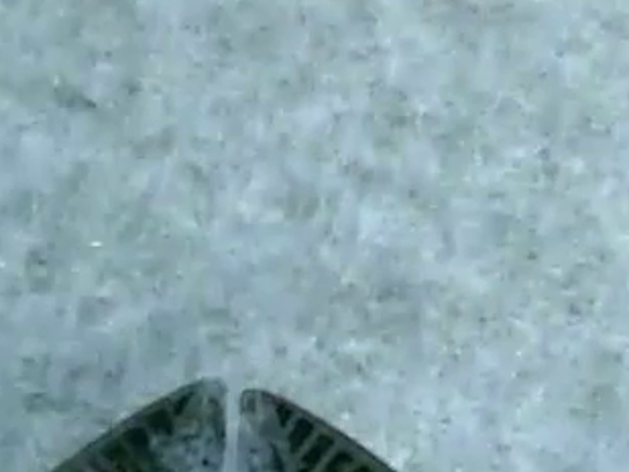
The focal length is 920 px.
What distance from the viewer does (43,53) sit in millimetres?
141

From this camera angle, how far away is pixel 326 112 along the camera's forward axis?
0.14m

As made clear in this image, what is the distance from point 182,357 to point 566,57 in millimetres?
77

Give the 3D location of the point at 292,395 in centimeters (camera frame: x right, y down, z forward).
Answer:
(-0.3, 2.4, 13.7)

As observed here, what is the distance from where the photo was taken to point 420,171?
14.3 centimetres

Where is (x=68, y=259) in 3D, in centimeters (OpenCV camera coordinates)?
(-3.7, 0.3, 13.6)

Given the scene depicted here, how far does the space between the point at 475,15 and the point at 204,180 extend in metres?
0.05

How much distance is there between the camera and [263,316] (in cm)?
13.8

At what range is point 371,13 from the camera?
0.15 m

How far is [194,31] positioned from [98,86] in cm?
1.7

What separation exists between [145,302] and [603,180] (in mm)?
74

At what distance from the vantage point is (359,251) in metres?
0.14

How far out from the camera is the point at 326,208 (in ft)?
0.46

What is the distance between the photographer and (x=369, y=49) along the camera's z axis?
0.476ft

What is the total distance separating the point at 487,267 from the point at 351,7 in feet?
0.15

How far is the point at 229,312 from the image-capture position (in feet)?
0.45

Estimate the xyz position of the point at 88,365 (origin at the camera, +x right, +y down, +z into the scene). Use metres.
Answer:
(-0.033, 0.019, 0.134)

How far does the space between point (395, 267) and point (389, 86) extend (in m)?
0.03
